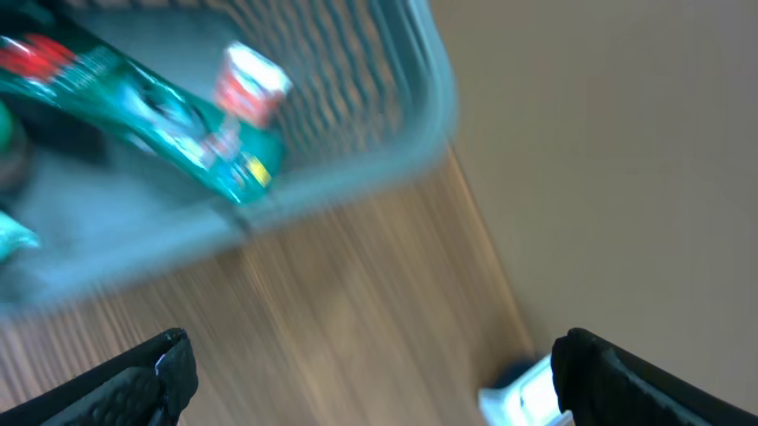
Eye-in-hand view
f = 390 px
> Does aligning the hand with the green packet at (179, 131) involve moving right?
No
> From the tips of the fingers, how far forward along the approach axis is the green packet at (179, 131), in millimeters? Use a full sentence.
Moving straight along its axis, the tool tip reaches the level of the green packet at (179, 131) after 296 mm.
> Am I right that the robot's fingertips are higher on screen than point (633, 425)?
Yes.
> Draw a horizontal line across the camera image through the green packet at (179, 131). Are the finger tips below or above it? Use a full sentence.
In the camera image, the finger tips are below the green packet at (179, 131).
